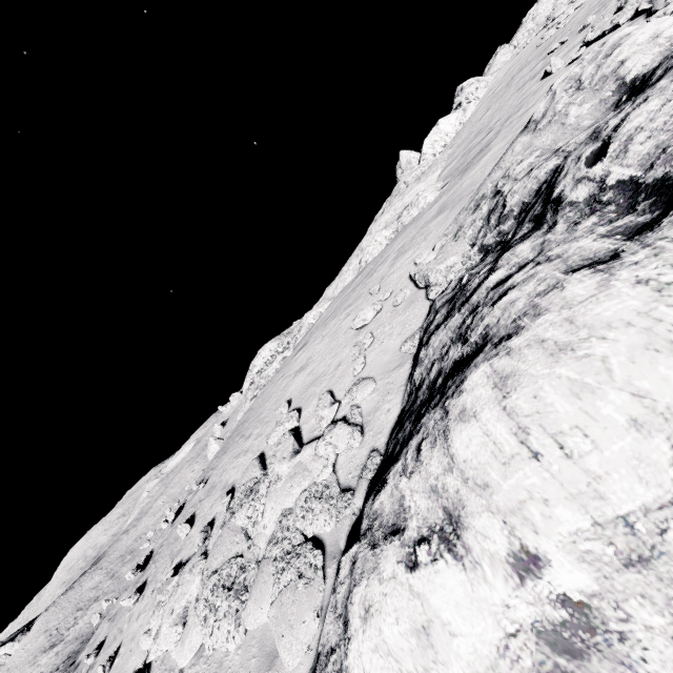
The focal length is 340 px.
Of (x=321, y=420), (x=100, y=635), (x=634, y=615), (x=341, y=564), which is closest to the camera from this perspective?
(x=634, y=615)

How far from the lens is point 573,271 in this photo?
11.9ft

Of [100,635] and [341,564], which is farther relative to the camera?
[100,635]

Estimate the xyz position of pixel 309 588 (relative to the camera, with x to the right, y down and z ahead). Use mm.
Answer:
(-429, 4026, 5379)

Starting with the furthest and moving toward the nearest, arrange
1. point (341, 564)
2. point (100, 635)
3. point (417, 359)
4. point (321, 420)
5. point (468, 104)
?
point (468, 104), point (100, 635), point (321, 420), point (417, 359), point (341, 564)

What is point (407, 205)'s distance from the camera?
56.7 feet

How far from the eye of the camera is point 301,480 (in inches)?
288

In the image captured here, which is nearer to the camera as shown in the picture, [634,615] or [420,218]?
[634,615]

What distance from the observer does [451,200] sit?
42.9 feet

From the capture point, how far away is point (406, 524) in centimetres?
388

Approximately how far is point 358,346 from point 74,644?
64434 millimetres

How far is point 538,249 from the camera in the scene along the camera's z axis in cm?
471

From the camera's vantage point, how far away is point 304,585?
5.45 metres

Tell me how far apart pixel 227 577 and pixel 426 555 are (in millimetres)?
5404

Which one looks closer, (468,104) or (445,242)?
(445,242)

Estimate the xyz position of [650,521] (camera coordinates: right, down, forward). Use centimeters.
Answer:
(243, 143, 261)

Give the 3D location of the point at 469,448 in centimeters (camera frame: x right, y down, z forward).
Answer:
(135, 114, 342)

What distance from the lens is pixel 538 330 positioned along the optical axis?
11.0 feet

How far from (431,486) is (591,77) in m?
10.4

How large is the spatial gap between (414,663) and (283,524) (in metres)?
4.14

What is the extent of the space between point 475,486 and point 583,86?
10229 millimetres

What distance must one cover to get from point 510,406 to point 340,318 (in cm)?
1112

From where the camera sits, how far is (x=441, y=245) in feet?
35.1
